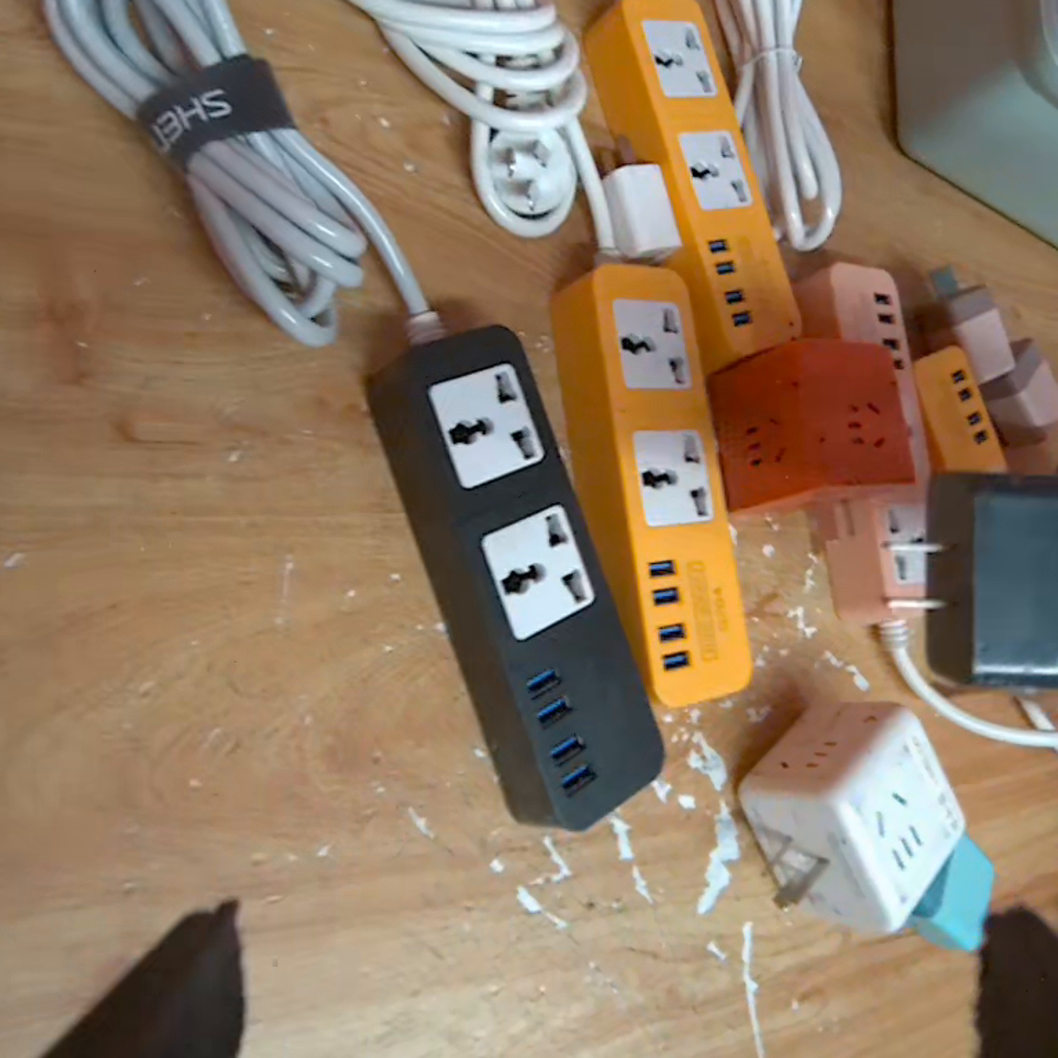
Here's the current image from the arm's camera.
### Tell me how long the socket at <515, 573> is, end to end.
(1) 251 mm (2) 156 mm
(2) 156 mm

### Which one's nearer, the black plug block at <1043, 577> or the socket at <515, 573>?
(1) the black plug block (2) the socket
(1) the black plug block

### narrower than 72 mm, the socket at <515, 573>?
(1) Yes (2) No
(1) Yes

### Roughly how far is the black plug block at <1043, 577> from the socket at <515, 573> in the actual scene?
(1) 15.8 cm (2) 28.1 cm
(1) 15.8 cm

